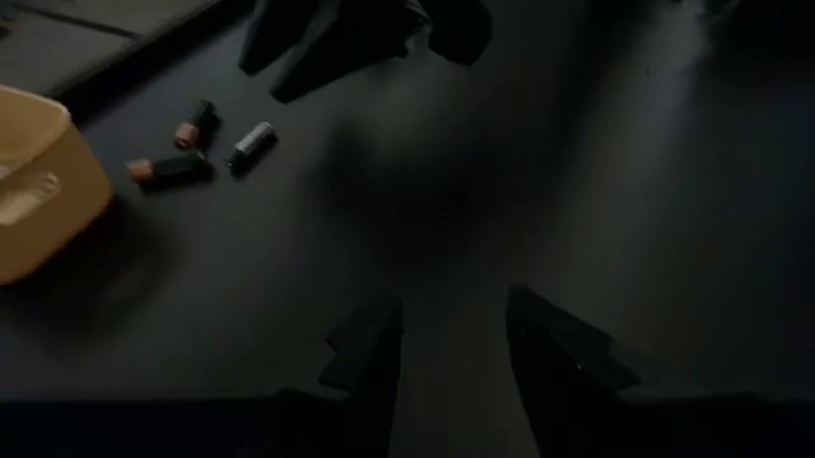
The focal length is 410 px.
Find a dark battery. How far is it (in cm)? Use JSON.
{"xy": [256, 144], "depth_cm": 28.8}
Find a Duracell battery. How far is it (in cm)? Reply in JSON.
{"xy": [194, 127], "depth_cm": 30.0}
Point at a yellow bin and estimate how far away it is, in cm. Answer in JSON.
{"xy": [55, 185], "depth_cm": 22.5}
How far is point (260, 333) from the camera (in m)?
0.199
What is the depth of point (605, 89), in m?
0.296
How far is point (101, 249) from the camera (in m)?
0.244
